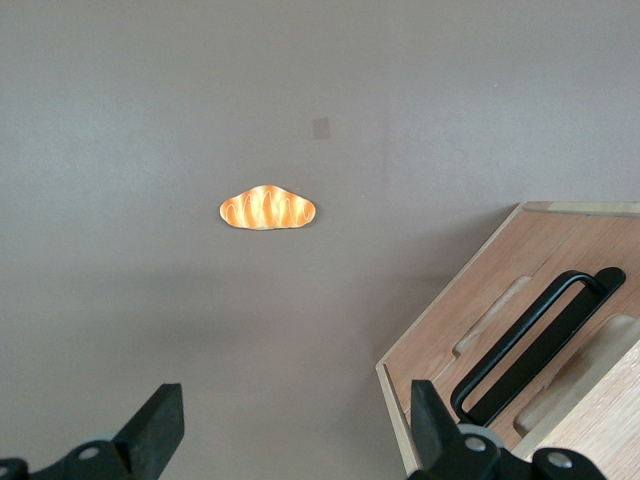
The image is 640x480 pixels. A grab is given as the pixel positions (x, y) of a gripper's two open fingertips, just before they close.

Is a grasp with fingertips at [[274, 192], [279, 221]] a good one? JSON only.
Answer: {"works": false, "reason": "too_narrow"}

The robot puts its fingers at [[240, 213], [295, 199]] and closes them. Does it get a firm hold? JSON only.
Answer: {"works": false, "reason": "too_narrow"}

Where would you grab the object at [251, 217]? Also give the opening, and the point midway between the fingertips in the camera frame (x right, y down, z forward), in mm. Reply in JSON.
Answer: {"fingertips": [[267, 177], [268, 235]], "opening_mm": 83, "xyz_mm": [-79, -57, 563]}

